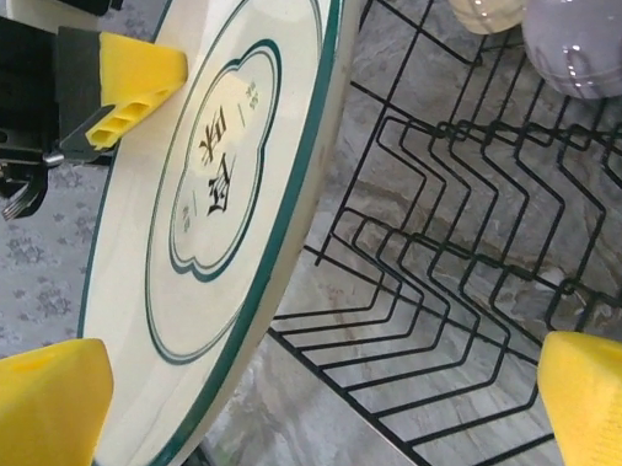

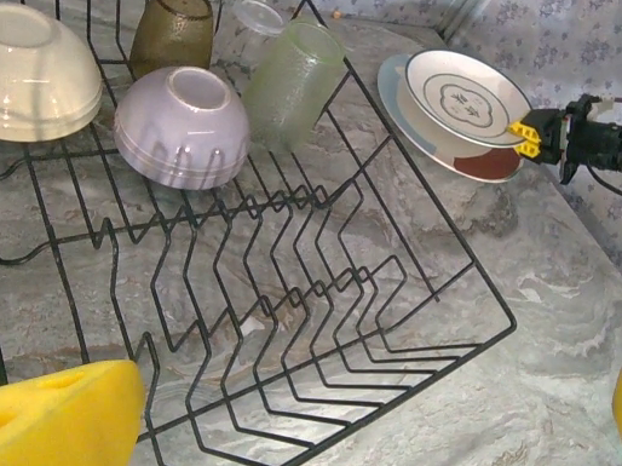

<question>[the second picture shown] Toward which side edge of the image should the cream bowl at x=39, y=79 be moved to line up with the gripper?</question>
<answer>Right.</answer>
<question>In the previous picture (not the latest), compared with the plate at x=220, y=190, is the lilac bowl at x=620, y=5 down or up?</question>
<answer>Up.</answer>
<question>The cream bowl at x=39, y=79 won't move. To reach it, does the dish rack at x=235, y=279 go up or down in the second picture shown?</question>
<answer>Up.</answer>
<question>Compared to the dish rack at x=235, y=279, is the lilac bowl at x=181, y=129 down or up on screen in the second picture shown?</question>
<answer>Up.</answer>
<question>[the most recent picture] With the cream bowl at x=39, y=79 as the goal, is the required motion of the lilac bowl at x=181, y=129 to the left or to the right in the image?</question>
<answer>Left.</answer>
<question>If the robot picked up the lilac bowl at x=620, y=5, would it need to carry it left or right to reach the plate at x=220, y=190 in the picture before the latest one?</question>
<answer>Left.</answer>
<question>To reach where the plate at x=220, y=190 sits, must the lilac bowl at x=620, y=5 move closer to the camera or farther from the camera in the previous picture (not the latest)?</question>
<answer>Closer.</answer>
